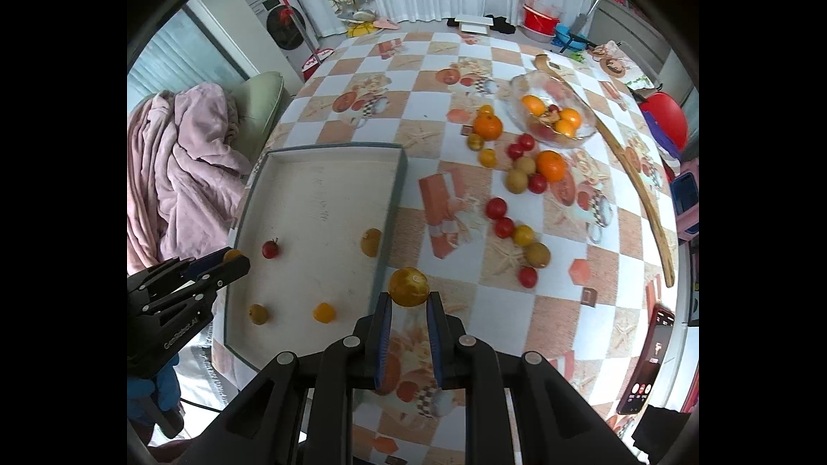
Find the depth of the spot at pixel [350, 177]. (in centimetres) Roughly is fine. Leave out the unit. 26
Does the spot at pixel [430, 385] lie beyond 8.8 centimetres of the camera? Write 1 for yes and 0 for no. 1
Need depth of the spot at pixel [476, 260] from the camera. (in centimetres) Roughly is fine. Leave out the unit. 21
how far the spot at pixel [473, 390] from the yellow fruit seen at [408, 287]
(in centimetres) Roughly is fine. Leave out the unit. 7
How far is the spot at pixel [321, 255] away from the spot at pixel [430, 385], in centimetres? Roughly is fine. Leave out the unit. 19
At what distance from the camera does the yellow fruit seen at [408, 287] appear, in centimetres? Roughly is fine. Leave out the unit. 11
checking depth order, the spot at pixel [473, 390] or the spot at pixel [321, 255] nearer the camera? spot at pixel [473, 390]
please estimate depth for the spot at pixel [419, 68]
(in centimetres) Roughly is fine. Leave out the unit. 30
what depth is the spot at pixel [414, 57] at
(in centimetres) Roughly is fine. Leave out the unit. 31
